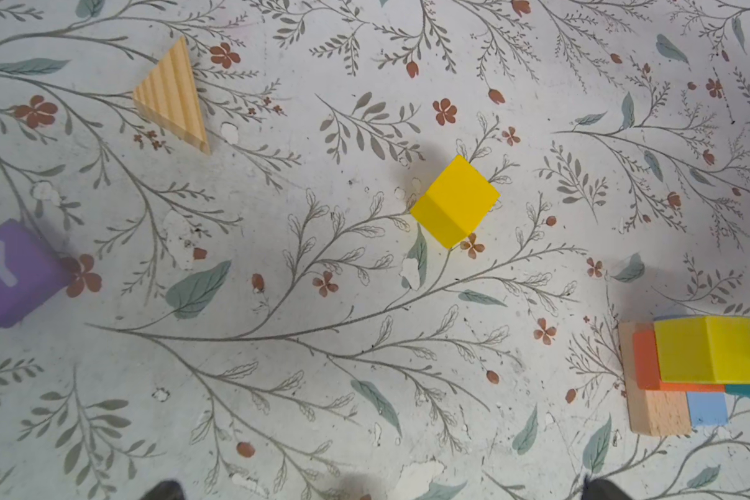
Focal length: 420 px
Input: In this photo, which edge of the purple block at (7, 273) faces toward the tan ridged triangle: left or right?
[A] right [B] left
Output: [A]
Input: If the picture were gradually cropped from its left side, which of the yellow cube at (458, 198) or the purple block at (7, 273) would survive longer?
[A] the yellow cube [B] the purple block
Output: [A]
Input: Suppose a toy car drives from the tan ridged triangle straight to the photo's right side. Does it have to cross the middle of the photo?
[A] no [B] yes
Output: [B]
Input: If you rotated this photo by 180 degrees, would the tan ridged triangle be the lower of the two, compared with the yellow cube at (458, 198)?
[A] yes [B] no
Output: [A]
